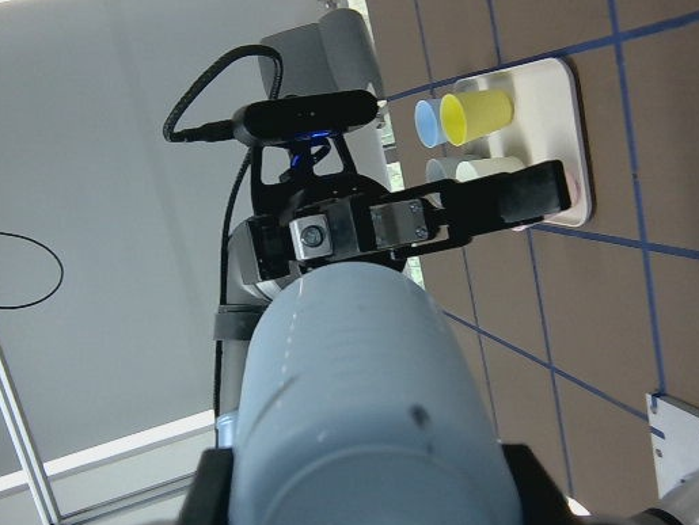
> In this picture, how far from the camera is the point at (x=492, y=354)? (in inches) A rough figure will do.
49 in
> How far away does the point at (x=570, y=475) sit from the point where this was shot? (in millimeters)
1082 mm
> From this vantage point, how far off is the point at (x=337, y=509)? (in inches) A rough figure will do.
5 in
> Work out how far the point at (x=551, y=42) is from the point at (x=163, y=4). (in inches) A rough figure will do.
74 in
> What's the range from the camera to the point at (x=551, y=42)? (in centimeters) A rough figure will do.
81 cm
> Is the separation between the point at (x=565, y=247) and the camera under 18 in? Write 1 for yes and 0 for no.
0
